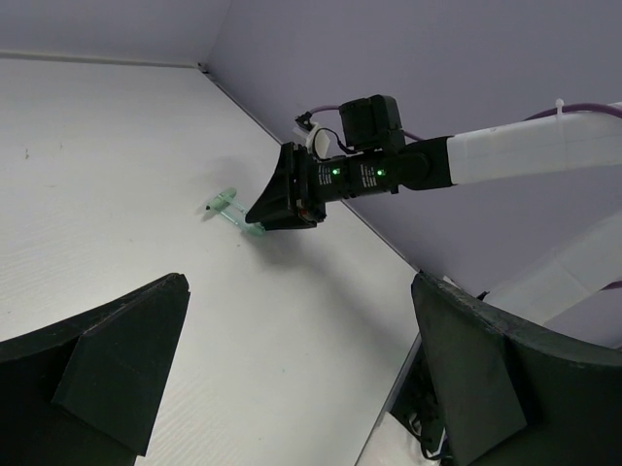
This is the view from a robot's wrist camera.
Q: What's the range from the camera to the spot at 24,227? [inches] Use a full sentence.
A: The spot at 24,227 lies at roughly 14.6 in from the camera.
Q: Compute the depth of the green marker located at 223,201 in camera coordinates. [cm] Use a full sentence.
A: The green marker located at 223,201 appears at a camera distance of 55.5 cm.
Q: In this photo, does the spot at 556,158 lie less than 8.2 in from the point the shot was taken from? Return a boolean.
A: False
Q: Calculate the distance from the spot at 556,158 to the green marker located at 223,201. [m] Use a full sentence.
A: From the spot at 556,158 to the green marker located at 223,201 it is 0.415 m.
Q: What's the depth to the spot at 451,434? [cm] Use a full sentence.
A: The depth of the spot at 451,434 is 11.1 cm.
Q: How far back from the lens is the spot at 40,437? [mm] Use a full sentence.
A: From the viewpoint of this photo, the spot at 40,437 is 72 mm away.
